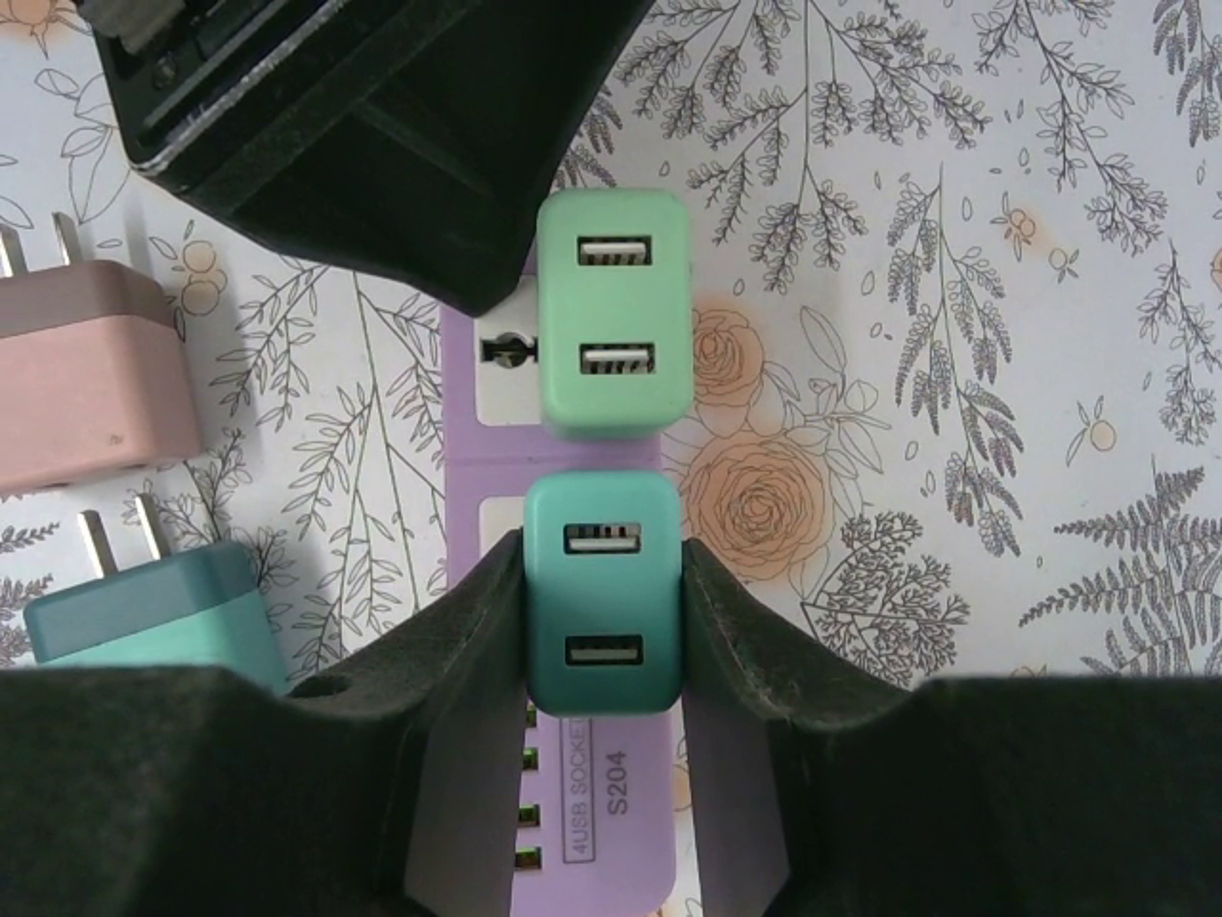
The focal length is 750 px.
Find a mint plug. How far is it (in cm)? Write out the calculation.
Location: (611, 310)
Edge pixels: (614, 190), (614, 432)
Apparent span = 432 - 190 = 242 px
Actual span ≈ 4.0 cm
Distance from the camera = focal length · actual span / apparent span = 750 · 4.0 / 242 = 12.4 cm
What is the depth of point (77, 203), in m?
0.188
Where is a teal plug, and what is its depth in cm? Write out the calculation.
Location: (600, 593)
Edge pixels: (603, 472), (603, 715)
Apparent span = 715 - 472 = 243 px
Actual span ≈ 3.9 cm
Distance from the camera = focal length · actual span / apparent span = 750 · 3.9 / 243 = 12.0 cm
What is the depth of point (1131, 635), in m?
0.213
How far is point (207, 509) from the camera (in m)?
0.189
